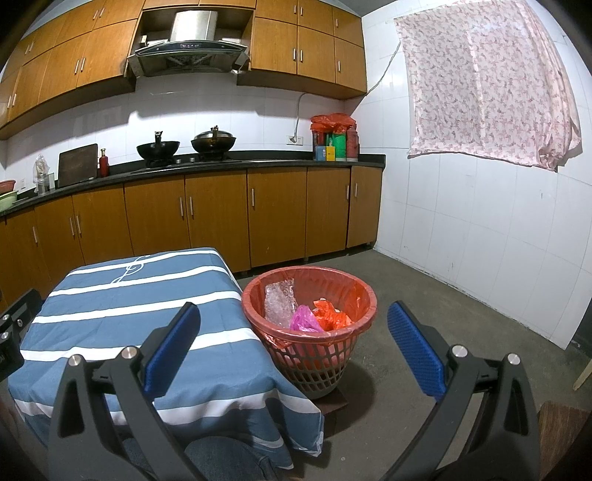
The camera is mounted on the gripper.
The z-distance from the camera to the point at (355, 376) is 75.8 centimeters.
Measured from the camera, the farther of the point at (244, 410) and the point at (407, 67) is the point at (407, 67).
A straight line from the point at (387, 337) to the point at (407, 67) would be 195.9 centimeters long.
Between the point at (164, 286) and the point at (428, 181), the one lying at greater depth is the point at (428, 181).
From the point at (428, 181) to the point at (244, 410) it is 170.6 centimeters.
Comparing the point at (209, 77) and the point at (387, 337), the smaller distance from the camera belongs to the point at (387, 337).
